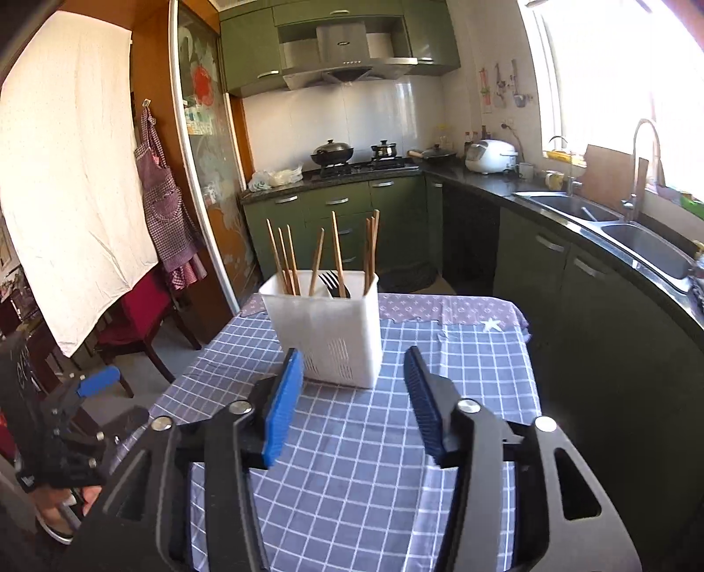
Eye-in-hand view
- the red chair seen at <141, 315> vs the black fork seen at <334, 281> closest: The black fork.
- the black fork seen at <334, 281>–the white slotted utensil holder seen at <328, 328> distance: 0.064 m.
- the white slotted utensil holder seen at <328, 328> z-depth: 0.320 m.
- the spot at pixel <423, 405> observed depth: 0.083 m.
